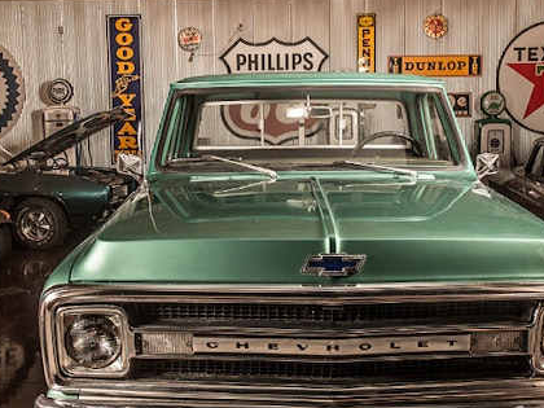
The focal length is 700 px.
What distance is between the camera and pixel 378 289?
6.49 ft

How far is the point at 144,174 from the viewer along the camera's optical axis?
134 inches

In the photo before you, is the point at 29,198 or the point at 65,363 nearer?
the point at 65,363

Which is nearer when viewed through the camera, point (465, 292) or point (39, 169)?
point (465, 292)

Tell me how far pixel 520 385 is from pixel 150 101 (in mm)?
10199

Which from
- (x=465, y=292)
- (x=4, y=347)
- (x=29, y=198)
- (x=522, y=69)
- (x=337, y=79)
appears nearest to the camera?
(x=465, y=292)

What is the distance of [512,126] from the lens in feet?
35.8

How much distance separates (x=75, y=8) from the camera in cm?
1151

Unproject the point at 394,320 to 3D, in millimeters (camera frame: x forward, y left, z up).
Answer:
(2047, -364, -346)

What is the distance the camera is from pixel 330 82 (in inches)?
131

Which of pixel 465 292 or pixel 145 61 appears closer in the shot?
pixel 465 292

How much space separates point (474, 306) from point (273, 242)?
2.08ft

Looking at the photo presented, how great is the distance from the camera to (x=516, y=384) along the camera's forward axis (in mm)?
2022

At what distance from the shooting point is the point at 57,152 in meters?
8.77

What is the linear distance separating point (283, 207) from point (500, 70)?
31.5 feet

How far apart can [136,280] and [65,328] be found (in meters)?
0.27

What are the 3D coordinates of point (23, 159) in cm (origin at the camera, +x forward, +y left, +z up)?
(876, 299, 53)

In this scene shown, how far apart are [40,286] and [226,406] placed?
4601 millimetres

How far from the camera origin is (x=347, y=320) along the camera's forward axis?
6.72 feet

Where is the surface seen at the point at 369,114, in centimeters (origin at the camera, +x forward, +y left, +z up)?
(373, -53, 48)

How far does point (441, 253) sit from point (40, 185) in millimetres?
6610

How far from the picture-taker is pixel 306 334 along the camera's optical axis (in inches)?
79.4

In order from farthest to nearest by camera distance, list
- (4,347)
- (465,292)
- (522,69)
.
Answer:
(522,69), (4,347), (465,292)
